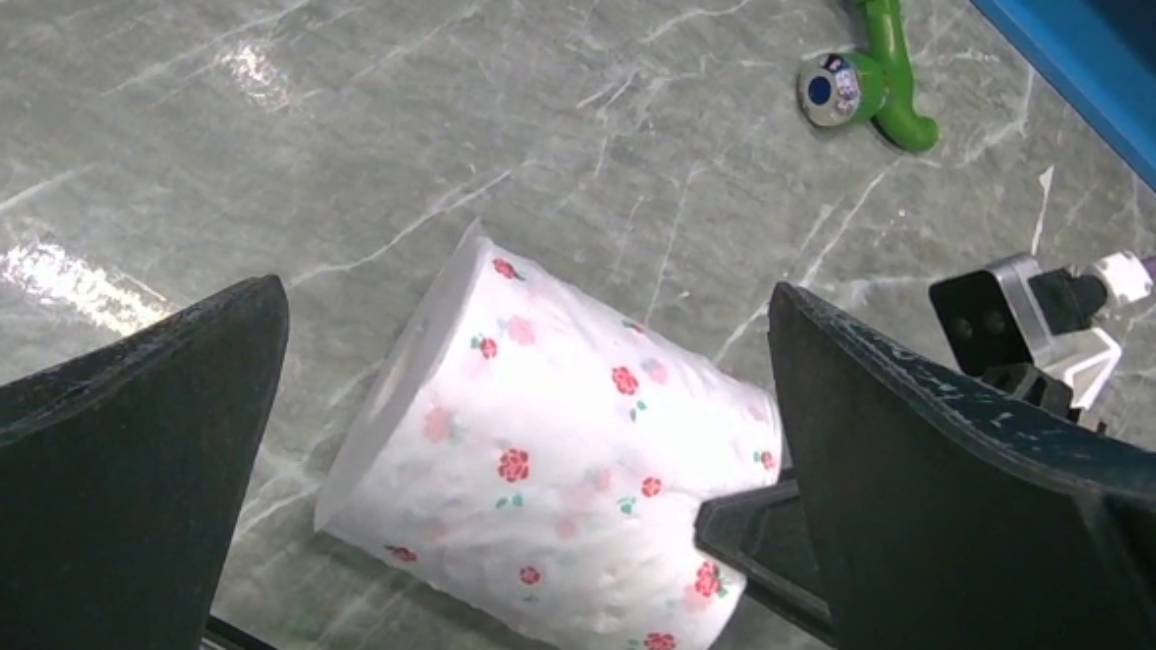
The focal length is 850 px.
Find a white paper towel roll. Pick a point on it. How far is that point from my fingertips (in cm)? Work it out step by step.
Where the fingertips would meet: pixel (524, 301), depth ≈ 14.9 cm
White paper towel roll: pixel (552, 433), depth ≈ 23.7 cm
Ahead = object depth - fingertip depth = 23.7 - 14.9 = 8.8 cm
Right of the fingertips ≈ 0.4 cm
Down from the fingertips ≈ 4.7 cm
Distance = sqrt(ahead^2 + right^2 + down^2) = sqrt(8.8^2 + 0.4^2 + 4.7^2) = 10.0 cm
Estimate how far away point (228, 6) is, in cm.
34.0
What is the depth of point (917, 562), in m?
0.09
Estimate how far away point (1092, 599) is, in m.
0.06
